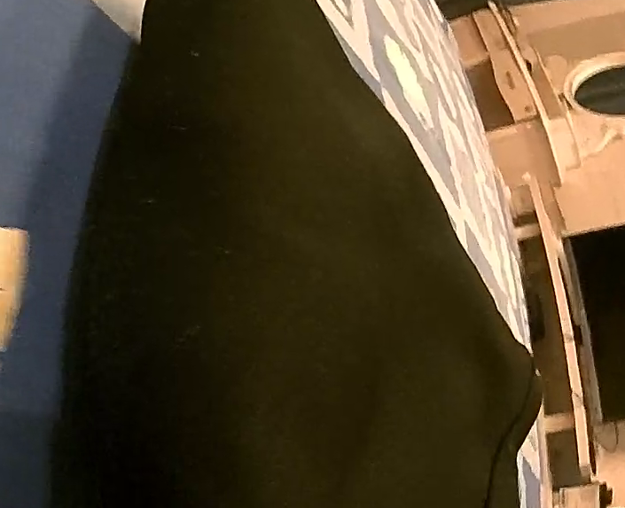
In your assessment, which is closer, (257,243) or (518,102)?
(257,243)

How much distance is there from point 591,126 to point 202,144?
2.99 metres

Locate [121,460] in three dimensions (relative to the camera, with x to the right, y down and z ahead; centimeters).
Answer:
(-3.7, 3.9, 9.6)

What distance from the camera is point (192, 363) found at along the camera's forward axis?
0.10 meters

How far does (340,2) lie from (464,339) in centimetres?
39.5

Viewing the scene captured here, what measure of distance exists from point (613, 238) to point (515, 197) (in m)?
0.49

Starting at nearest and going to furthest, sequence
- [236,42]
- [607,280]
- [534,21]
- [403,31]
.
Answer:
[236,42] < [403,31] < [607,280] < [534,21]

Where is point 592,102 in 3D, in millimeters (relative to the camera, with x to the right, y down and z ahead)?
(1576, -946, 2730)

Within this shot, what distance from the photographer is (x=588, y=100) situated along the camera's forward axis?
2747 millimetres

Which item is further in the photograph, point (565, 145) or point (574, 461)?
point (565, 145)

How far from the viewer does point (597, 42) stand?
2.88 metres

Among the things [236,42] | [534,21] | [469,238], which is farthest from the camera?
[534,21]

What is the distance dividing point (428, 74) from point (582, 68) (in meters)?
2.59

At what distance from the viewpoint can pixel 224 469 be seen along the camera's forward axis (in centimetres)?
9.1

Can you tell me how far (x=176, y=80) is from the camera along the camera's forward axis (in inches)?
5.79

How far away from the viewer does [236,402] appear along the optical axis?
3.93 inches

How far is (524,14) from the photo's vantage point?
9.951 feet

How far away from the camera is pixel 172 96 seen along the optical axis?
145 mm

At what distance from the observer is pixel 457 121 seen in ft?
3.08

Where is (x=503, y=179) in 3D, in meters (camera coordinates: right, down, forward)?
(0.900, -0.389, 2.481)

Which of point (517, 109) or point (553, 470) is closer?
point (553, 470)

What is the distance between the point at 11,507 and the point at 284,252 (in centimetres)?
8.4

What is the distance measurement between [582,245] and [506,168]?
1.762 ft
